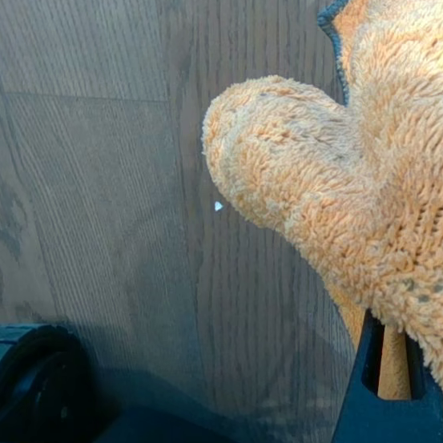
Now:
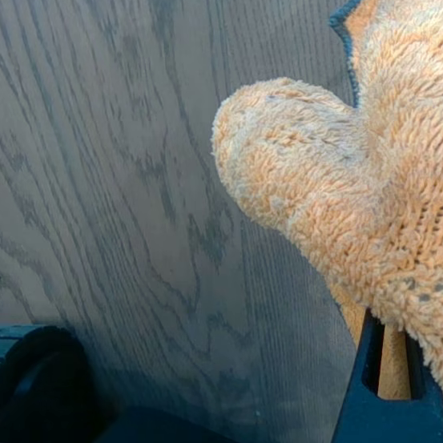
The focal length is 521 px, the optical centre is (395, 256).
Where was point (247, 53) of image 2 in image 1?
[10, 43]
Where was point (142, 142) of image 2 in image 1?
out of view
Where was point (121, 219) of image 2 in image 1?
out of view
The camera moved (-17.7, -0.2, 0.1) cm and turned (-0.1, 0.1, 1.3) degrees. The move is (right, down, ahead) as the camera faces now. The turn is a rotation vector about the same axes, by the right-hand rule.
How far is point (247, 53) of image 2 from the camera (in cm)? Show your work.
In image 1: (10, 43)
Lens distortion: small
Corrected for the turn = (10, 43) rotated by (0.1, -0.1, -1.3) degrees = (4, 50)
Parallax in x = 4 − 247 = -243 px
Pixels from centre = 4 − 395 = -391 px
Depth = (focal length × move right − pixels from centre × move ahead) ÷ parallax = (521 × (-17.7) − (-391) × 0.1) ÷ (-243) = (-9221.7 − (-39.1)) ÷ (-243) = -9182.6 ÷ (-243) = 37.8 cm
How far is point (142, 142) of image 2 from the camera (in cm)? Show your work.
In image 1: out of view, so can't triangulate
Estimated depth ≈ 40.3 cm
